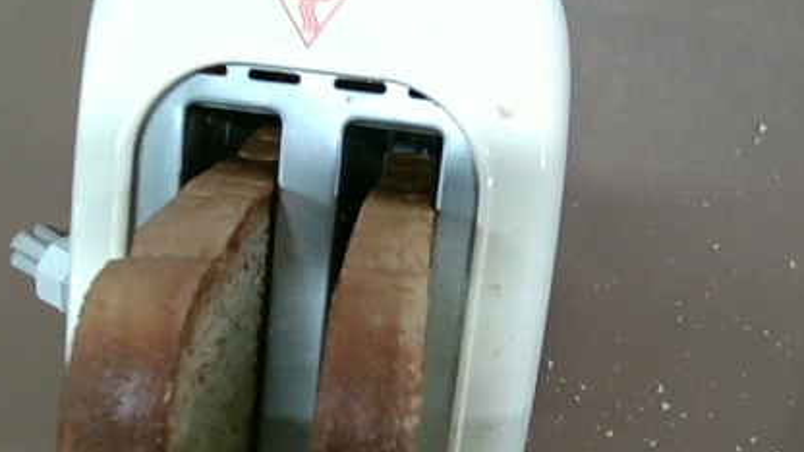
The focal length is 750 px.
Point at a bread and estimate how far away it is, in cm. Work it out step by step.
Position in the image: (368, 414)
Endpoints: (316, 414), (416, 428)
Apparent size = sqrt((416 - 316)^2 + (428 - 414)^2) = 101 px
Real size: about 1.8 cm
Distance from the camera = focal length * real size / apparent size = 750 * 1.8 / 101 = 13.4 cm
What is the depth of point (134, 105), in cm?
18.8
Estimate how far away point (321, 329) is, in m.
0.198
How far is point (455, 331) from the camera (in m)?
0.192
